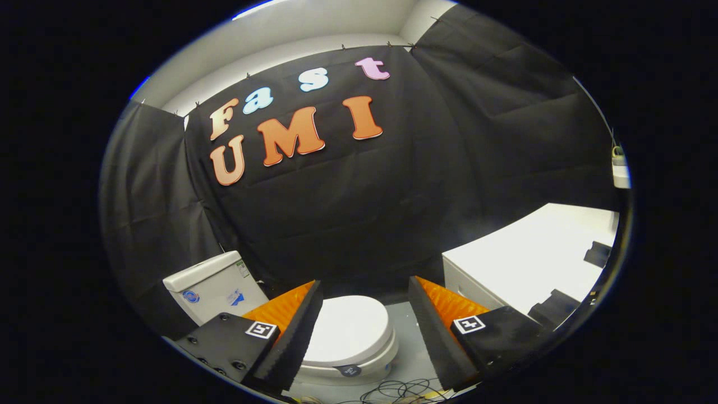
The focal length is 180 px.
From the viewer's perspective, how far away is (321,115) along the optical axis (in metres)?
0.924

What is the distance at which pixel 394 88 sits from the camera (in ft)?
2.938

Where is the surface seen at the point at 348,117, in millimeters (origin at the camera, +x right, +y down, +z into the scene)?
(-87, -606, 930)

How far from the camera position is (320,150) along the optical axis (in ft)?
3.145

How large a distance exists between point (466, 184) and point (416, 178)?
316 millimetres

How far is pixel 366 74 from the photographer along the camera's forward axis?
879 mm

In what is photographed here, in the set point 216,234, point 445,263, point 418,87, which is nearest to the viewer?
point 445,263

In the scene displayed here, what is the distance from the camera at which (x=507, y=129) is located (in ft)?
2.073

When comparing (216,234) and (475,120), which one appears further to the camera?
(216,234)

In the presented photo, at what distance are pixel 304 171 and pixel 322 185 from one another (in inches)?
5.65

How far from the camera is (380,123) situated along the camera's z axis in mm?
935

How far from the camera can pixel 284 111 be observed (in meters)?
0.916

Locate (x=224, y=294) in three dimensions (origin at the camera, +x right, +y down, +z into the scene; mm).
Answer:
(-441, 309, 389)

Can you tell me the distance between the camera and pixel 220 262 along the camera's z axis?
445mm

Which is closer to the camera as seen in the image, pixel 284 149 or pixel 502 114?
pixel 502 114

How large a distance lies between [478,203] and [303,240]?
108.8cm

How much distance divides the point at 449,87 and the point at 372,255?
1.280 metres

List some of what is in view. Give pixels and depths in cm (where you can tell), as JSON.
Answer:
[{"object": "seat", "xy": [350, 371]}, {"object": "grey floor", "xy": [406, 337], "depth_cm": 65.1}]
